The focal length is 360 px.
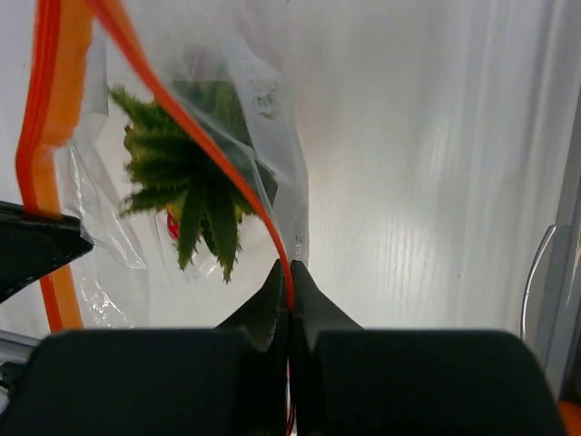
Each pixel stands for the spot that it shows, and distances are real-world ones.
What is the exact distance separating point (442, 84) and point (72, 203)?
1.215 feet

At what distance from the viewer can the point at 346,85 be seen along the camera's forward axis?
270 mm

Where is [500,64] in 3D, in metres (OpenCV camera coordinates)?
(0.140, -0.106, 0.238)

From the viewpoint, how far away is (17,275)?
142 mm

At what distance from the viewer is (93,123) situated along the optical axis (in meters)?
0.34

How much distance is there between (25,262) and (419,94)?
255mm

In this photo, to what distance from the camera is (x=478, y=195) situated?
0.875 ft

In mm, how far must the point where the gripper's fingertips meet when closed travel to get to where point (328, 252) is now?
170

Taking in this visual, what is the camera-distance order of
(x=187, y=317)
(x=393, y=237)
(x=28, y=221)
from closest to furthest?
1. (x=28, y=221)
2. (x=393, y=237)
3. (x=187, y=317)

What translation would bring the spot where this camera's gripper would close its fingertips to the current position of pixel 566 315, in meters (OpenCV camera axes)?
(0.151, 0.032, 0.044)

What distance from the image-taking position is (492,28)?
0.766 ft

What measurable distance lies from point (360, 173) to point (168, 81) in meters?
0.18

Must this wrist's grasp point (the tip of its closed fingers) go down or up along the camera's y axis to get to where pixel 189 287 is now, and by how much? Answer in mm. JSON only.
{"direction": "down", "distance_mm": 49}

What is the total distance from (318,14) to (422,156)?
5.16 inches

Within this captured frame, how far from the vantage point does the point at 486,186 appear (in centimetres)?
26.3

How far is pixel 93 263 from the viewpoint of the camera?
39.8 centimetres

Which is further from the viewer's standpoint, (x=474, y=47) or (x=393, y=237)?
(x=393, y=237)

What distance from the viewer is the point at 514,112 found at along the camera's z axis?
244 millimetres

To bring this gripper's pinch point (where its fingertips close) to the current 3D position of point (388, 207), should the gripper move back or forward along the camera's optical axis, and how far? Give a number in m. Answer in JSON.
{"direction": "forward", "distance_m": 0.140}

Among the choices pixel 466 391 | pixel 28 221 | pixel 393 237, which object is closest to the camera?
pixel 466 391

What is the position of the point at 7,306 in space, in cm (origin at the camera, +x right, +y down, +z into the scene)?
(-38.7, 11.4, 47.5)

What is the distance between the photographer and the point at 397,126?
269 millimetres

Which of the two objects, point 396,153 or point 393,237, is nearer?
point 396,153

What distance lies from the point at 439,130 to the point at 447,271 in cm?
11.4

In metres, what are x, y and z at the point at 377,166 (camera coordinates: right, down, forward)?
(0.066, -0.044, 0.282)

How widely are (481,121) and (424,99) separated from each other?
43 millimetres
